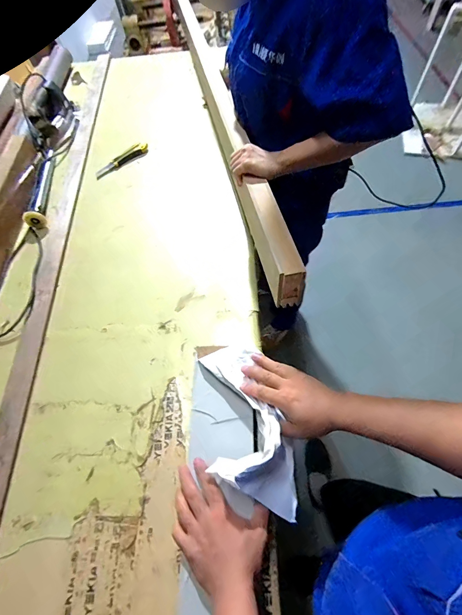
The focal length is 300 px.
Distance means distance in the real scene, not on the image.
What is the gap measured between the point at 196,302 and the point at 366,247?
4.825 ft

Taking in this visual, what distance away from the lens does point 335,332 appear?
6.585 ft

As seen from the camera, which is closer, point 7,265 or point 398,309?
point 7,265

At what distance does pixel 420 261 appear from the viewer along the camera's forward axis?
5.904 ft

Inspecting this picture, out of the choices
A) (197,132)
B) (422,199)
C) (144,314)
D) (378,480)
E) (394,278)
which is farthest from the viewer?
(422,199)

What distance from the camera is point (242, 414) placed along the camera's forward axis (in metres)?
0.533

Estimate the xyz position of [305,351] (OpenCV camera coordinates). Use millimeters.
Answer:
(368, 218, 1483)

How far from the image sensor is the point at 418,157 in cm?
214.3

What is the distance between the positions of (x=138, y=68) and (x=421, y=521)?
5.423 feet

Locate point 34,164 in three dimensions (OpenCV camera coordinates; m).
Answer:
(-0.659, -0.482, 1.012)

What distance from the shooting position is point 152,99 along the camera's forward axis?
1146mm

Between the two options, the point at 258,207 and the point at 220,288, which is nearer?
the point at 258,207

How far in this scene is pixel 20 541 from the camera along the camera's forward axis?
0.515 meters

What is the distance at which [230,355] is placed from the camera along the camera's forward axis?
0.578m

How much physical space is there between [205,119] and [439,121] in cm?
208.2

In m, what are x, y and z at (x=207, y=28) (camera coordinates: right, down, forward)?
(-0.141, -1.668, 1.803)

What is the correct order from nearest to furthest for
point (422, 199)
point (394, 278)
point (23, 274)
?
point (23, 274), point (394, 278), point (422, 199)

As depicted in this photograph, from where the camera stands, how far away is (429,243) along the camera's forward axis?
1796 millimetres

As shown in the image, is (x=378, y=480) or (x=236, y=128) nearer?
(x=236, y=128)

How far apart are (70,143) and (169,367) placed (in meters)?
0.945

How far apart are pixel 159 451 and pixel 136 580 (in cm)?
18.8

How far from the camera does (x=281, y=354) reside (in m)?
1.471

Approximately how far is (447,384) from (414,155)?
5.214 feet
